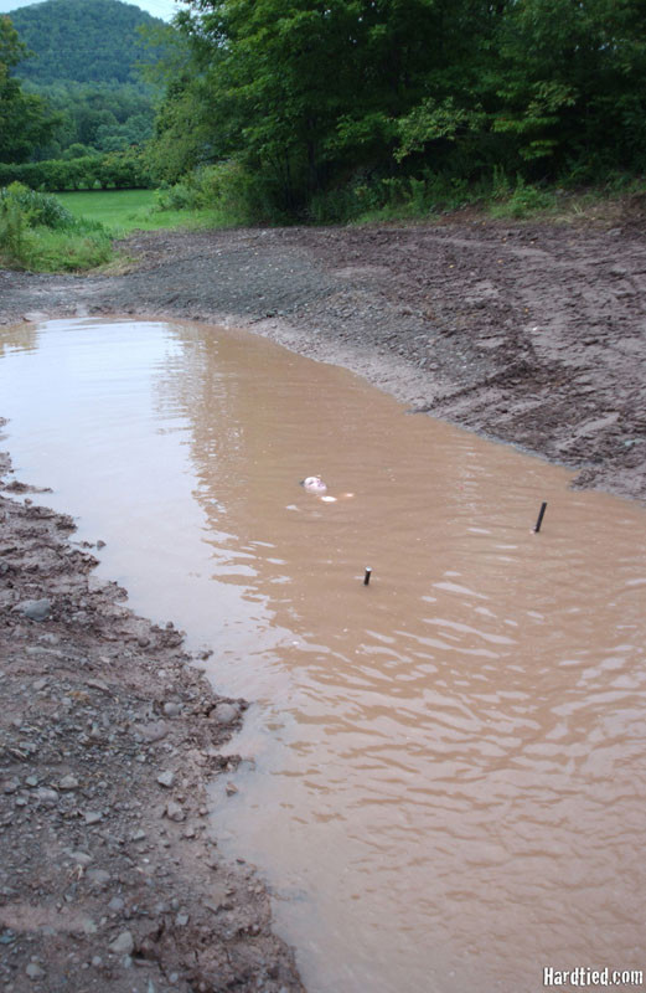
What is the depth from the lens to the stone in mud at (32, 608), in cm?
449.2
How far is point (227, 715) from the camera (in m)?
3.949
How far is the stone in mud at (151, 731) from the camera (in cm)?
372.5
